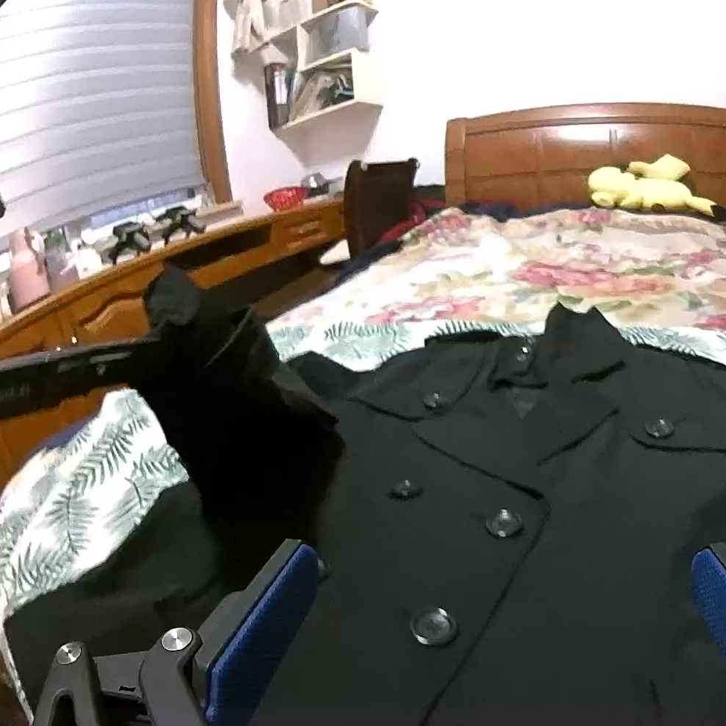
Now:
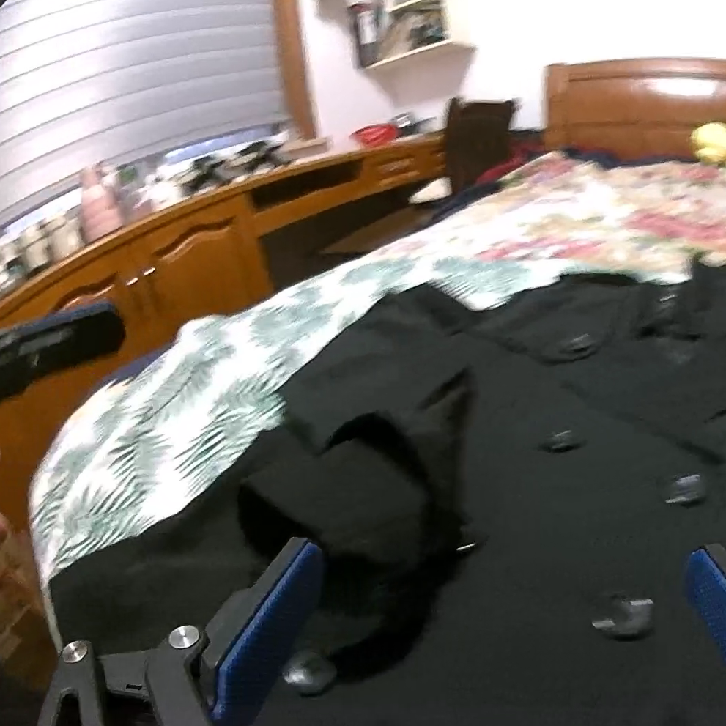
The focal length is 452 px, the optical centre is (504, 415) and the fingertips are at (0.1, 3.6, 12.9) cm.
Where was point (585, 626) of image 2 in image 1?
[413, 640]
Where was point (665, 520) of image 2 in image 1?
[486, 551]
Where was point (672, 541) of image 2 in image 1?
[487, 567]
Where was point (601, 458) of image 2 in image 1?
[439, 502]
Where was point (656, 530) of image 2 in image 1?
[477, 559]
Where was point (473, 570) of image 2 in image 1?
[330, 601]
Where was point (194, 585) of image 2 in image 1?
[120, 622]
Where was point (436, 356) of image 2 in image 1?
[312, 421]
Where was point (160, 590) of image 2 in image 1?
[93, 628]
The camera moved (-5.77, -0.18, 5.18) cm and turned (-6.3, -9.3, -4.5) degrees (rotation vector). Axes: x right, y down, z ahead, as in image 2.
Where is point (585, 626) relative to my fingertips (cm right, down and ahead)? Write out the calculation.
Same point in image 1: (413, 640)
Lens distortion: too large to triangulate
Depth ≈ 17.1 cm
Right of the camera ≈ 3.4 cm
Down from the camera ≈ 8.8 cm
From the fingertips = (right, down, depth) − fingertips = (3.4, 8.8, 17.1) − (0.1, 3.6, 12.9) = (3.3, 5.2, 4.2) cm
Between the fingers? no
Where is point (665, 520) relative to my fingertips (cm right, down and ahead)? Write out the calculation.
Same point in image 1: (486, 551)
Lens distortion: too large to triangulate
Depth ≈ 22.2 cm
Right of the camera ≈ 8.5 cm
Down from the camera ≈ 5.5 cm
From the fingertips = (right, down, depth) − fingertips = (8.5, 5.5, 22.2) − (0.1, 3.6, 12.9) = (8.4, 1.9, 9.3) cm
Between the fingers? no
